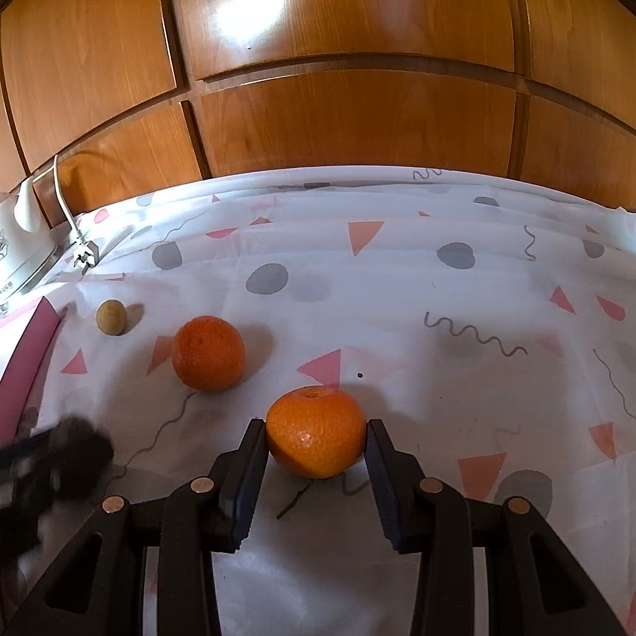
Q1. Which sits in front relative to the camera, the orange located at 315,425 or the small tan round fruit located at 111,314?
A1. The orange

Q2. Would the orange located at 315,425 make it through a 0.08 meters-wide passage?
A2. Yep

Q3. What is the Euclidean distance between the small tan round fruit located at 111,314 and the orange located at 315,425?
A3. 0.177 meters

